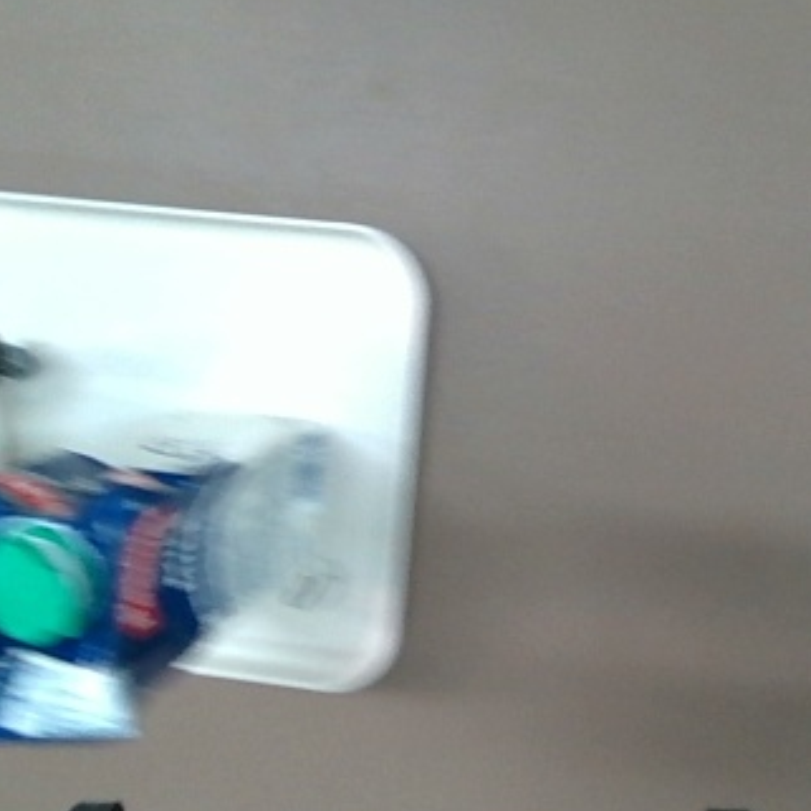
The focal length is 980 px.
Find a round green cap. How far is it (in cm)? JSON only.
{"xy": [24, 577], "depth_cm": 27.2}
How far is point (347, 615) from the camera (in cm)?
47.0
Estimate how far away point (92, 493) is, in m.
0.301
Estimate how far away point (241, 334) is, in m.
0.453
